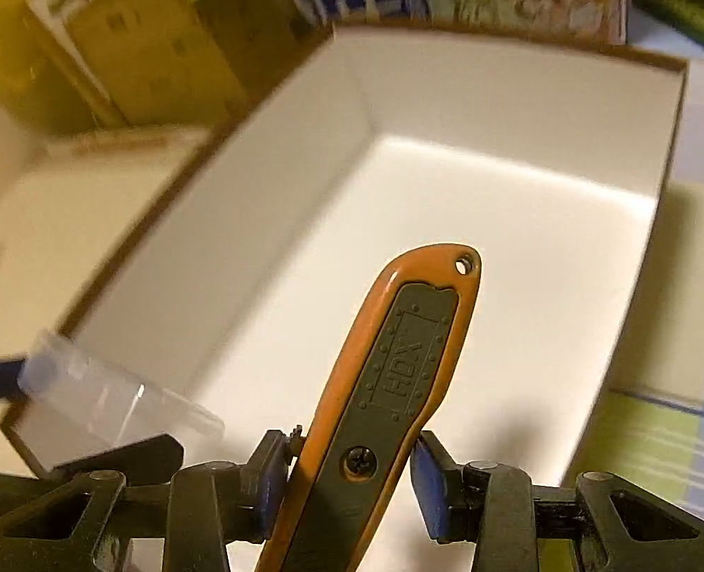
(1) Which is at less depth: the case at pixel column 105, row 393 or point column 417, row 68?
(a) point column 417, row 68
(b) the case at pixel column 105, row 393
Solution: b
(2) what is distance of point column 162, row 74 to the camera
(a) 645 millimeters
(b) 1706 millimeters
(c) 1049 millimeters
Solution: c
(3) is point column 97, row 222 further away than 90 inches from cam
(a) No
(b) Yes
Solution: a
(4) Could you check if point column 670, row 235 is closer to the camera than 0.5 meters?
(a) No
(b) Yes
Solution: b
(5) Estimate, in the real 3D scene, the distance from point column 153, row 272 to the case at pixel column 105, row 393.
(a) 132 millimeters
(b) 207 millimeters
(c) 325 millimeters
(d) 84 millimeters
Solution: a
